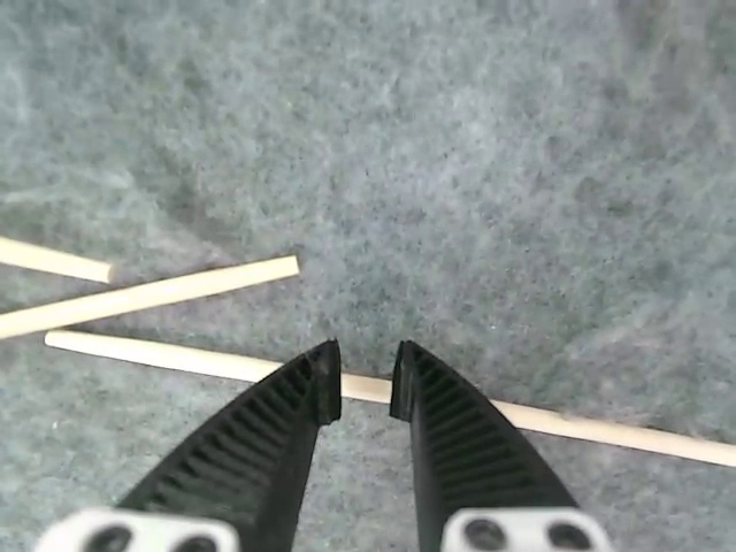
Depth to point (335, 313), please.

5.2 in

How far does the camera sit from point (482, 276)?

5.2 in

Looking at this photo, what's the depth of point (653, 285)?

5.3 in

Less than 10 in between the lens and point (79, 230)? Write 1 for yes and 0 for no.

1

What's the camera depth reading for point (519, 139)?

4.9 in

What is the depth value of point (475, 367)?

5.5 in

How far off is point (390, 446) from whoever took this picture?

5.6 in

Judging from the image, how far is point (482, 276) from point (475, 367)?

1.0 in

